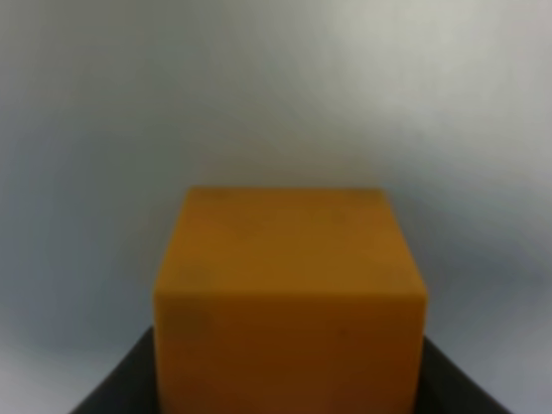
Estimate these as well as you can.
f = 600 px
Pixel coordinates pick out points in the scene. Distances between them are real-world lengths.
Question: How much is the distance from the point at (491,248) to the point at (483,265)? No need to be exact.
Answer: About 4 millimeters

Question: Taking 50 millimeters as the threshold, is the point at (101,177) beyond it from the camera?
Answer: Yes

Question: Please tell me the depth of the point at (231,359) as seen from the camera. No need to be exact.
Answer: About 84 millimeters

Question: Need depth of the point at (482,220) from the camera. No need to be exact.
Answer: About 119 millimeters

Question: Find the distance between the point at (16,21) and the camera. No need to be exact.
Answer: About 103 millimeters

